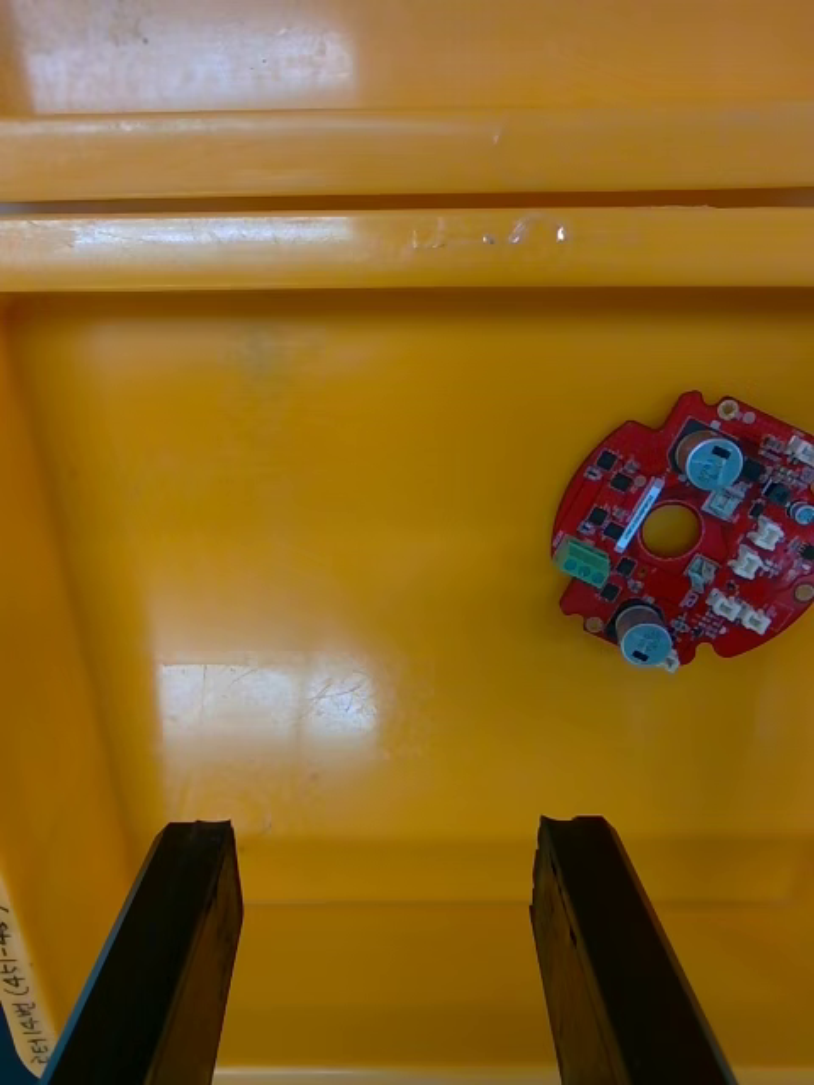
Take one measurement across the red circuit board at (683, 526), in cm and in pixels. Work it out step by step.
Actual size ≈ 9.5 cm
Edges: (683, 395), (683, 663)
Size in pixels = 663 - 395 = 268 px
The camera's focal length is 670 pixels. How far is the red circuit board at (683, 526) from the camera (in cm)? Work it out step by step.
Distance = focal length × actual size / size in pixels = 670 × 9.5 / 268 = 23.8 cm
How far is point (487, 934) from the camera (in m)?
0.290
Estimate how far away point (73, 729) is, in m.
0.247
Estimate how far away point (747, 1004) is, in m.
0.264
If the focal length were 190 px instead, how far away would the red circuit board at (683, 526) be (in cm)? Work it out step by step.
Distance = focal length × actual size / size in pixels = 190 × 9.5 / 268 = 6.7 cm
